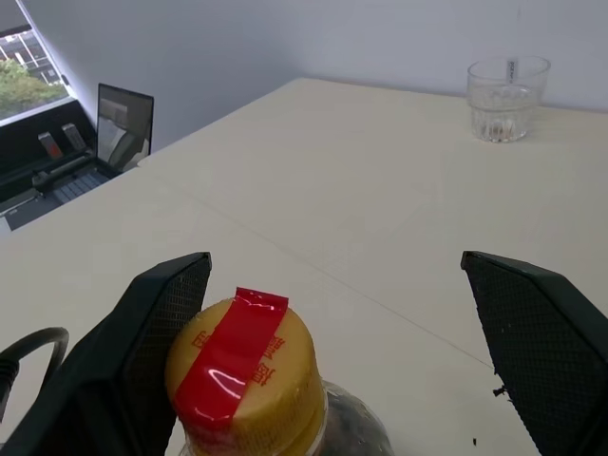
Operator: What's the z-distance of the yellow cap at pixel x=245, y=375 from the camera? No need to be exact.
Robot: 6 cm
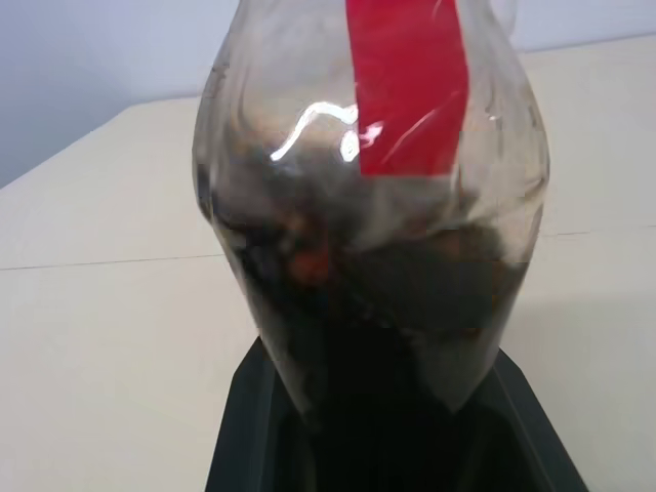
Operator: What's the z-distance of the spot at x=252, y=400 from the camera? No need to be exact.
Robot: 6 cm
